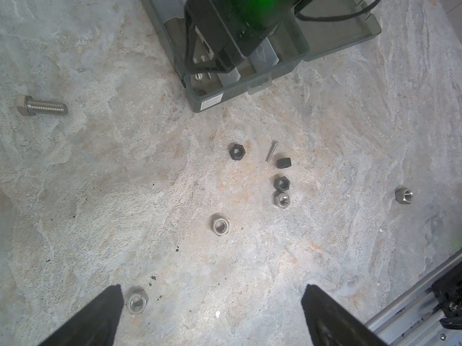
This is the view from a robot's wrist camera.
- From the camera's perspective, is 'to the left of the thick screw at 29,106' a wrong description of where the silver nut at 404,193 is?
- yes
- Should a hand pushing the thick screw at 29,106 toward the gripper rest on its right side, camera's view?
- no
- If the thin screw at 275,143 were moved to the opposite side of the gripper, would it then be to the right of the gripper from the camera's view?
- no
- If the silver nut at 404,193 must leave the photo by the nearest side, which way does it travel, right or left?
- right
